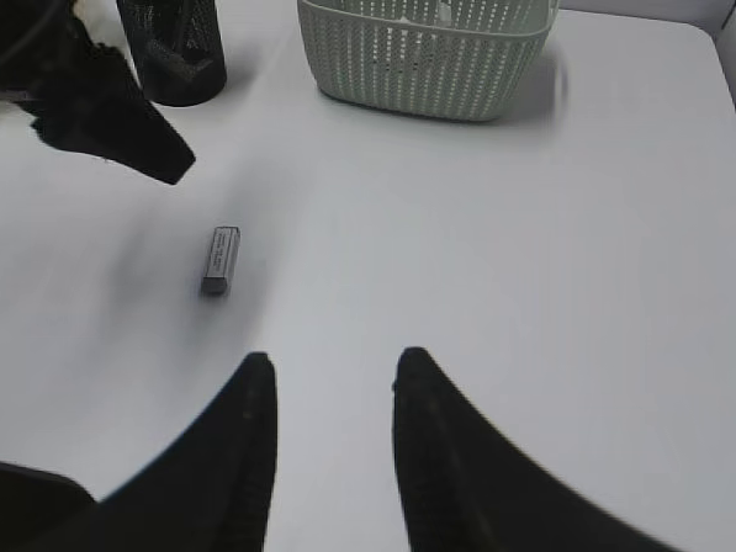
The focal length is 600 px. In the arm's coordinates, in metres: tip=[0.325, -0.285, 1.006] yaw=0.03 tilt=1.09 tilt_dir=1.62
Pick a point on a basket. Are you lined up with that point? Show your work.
Basket: at (433, 58)
Where the gripper would land if it went straight down: below the image
Gap right in the image ~ 0.072 m
Gap up in the image ~ 0.346 m
Image right, in the arm's axes = (cos(yaw), sin(yaw)) = (cos(0.03), sin(0.03)) = (1.000, 0.030)
Image up, in the arm's axes = (-sin(yaw), cos(yaw)) = (-0.030, 1.000)
Move = gap right * image right + gap up * image up = 0.072 * (1.000, 0.030) + 0.346 * (-0.030, 1.000) = (0.062, 0.348) m
Goal = tip + move = (0.325, -0.285) + (0.062, 0.348) = (0.387, 0.063) m
Distance to move = sqrt(0.062**2 + 0.348**2) = 0.353 m
Lined up (within 0.02 m)? 0.353 >= 0.02, so no
